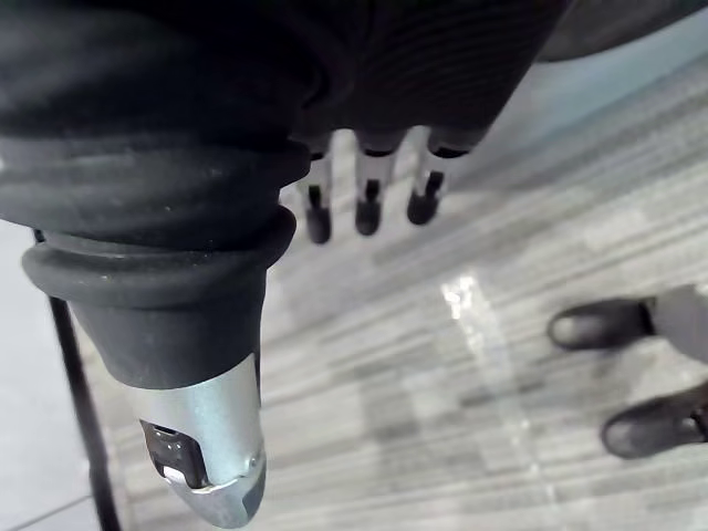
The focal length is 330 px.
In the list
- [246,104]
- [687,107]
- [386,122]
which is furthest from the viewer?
[687,107]

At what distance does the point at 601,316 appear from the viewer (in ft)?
1.604

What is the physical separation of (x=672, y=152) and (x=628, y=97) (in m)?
0.100

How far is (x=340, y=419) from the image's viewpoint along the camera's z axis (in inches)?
26.89

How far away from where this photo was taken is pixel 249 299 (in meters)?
0.066

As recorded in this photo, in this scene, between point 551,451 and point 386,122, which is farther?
point 551,451

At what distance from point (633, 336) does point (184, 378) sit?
609 mm

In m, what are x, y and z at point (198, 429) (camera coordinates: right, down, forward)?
(-0.031, 0.032, 0.071)

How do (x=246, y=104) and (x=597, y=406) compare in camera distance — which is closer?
(x=246, y=104)

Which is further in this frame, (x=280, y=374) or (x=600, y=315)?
(x=280, y=374)

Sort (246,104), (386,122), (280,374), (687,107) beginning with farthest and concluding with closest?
1. (280,374)
2. (687,107)
3. (386,122)
4. (246,104)

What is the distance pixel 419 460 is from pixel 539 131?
0.599m

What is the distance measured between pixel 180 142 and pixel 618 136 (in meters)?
0.649

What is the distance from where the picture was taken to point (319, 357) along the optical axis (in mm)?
705

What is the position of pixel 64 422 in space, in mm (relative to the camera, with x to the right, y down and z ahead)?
(-777, 399, 925)

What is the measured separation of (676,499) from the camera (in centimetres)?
45.6

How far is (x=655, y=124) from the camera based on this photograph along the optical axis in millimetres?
472

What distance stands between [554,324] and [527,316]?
0.039 m

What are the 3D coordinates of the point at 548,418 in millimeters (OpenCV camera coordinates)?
(322, 221, 527)

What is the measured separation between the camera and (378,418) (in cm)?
64.5

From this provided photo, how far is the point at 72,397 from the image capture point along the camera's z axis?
965 mm

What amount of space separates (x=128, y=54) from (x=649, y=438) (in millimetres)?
662

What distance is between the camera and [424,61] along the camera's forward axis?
64 millimetres
